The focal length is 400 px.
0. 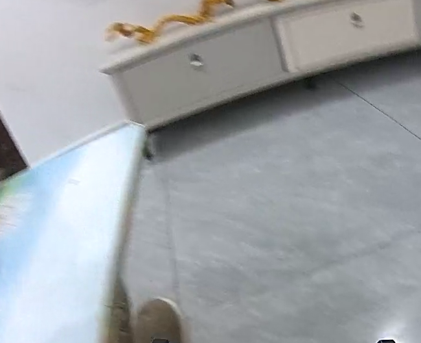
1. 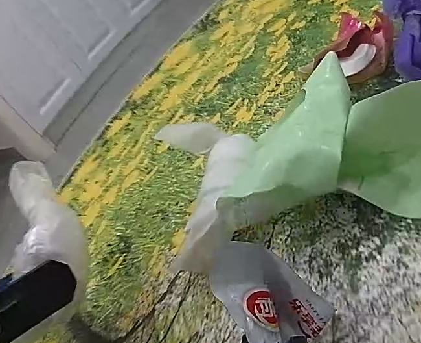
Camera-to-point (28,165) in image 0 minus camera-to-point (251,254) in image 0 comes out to 942 mm.
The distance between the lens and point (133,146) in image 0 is 440 mm.
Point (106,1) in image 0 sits 1544 mm from the camera.
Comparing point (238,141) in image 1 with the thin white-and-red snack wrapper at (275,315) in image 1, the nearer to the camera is the thin white-and-red snack wrapper at (275,315) in image 1.
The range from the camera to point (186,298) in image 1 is 172 mm.
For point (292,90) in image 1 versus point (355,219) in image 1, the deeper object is point (292,90) in image 1.
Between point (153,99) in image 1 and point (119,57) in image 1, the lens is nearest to point (153,99) in image 1.
